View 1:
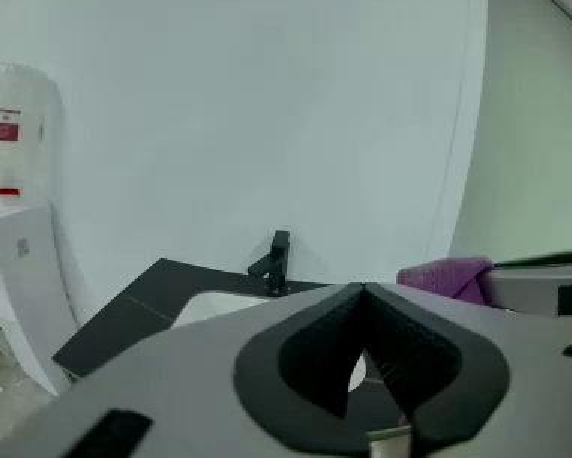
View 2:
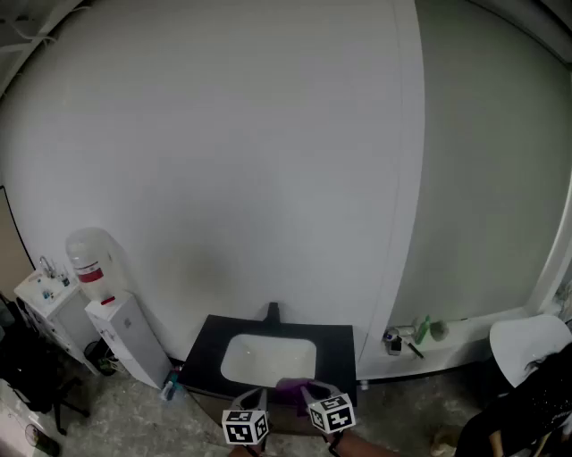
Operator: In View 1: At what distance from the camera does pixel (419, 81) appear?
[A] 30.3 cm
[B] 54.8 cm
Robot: [B] 54.8 cm
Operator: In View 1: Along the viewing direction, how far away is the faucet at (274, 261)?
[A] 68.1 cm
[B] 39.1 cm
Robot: [A] 68.1 cm
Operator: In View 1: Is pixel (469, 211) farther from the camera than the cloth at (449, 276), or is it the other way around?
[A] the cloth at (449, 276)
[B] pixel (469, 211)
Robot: [B] pixel (469, 211)
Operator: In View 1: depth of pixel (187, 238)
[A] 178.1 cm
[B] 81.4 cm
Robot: [B] 81.4 cm
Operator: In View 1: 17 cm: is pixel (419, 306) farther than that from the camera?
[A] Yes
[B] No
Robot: [B] No
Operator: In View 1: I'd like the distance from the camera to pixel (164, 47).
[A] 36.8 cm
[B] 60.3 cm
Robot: [B] 60.3 cm
